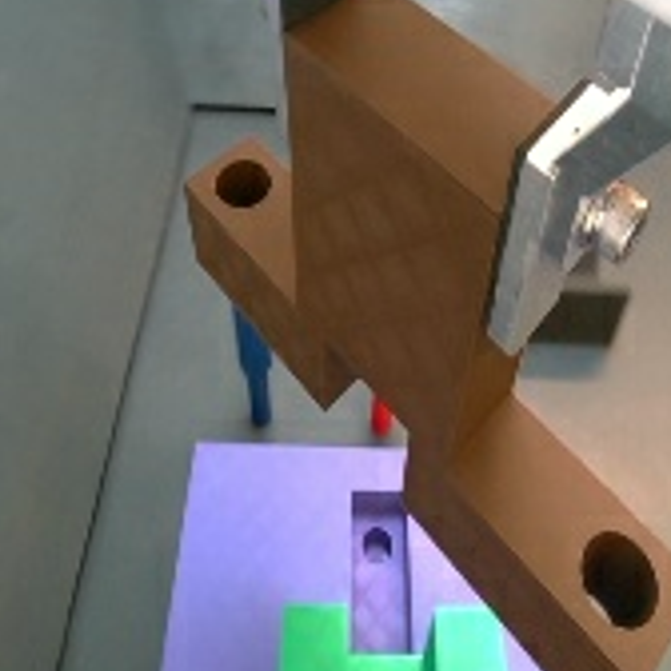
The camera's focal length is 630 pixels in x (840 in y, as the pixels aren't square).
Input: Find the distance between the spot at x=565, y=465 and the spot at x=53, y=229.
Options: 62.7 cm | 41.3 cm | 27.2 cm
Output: 41.3 cm
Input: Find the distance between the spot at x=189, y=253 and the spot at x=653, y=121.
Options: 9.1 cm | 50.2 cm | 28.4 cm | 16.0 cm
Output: 50.2 cm
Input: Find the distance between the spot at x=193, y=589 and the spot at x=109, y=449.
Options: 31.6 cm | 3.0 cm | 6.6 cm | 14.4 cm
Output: 14.4 cm
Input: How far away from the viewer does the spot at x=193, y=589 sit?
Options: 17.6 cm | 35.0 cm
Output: 35.0 cm
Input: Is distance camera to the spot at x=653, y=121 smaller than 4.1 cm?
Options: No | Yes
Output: No
